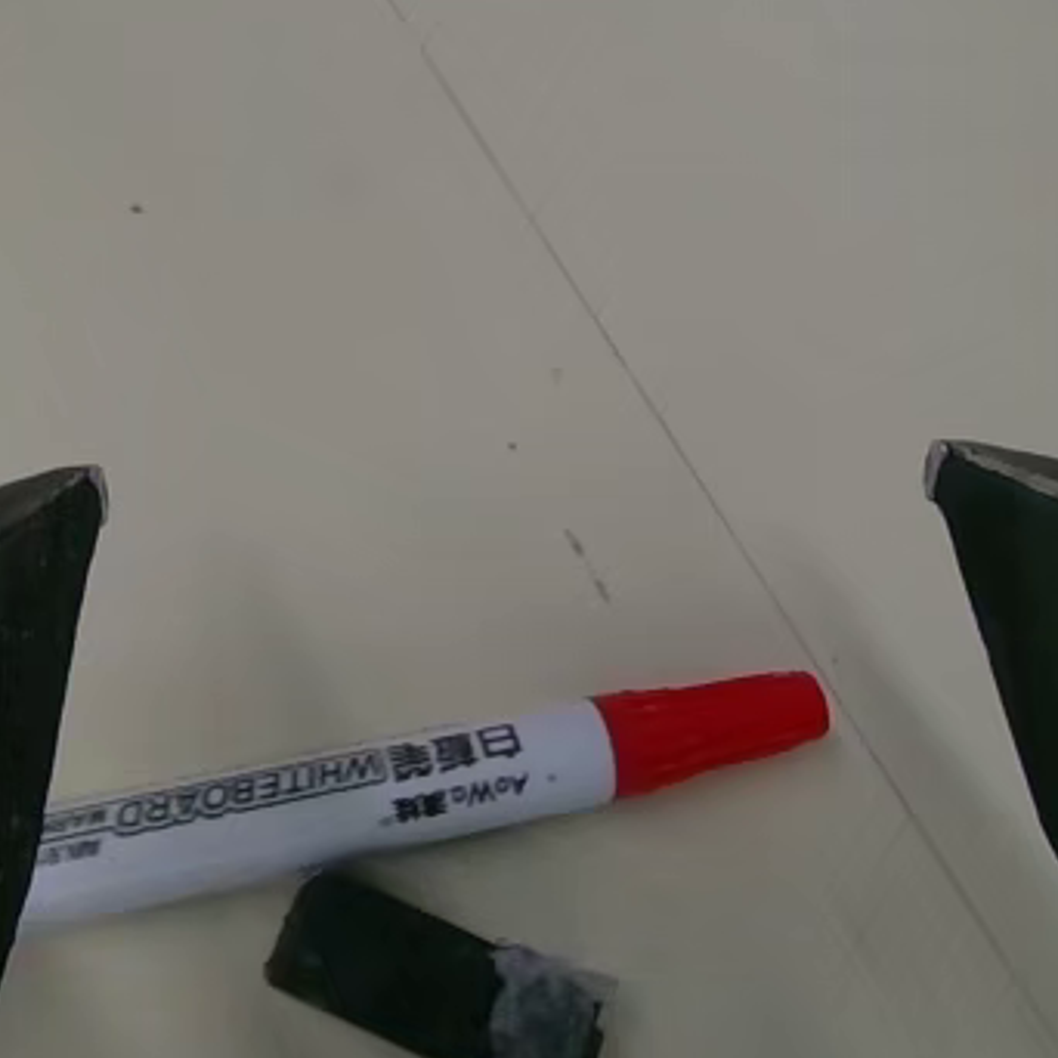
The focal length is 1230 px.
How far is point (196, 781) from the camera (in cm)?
15.7
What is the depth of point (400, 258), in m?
0.203
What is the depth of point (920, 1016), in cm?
16.3
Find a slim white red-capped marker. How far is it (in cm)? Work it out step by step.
Pixel: (128, 849)
Endpoints: (407, 738), (431, 844)
Size in the image = sqrt((431 - 407)^2 + (844 - 738)^2) = 109 px
Physical size ≈ 1.3 cm
Distance = focal length * physical size / size in the image = 1230 * 1.3 / 109 = 14.7 cm
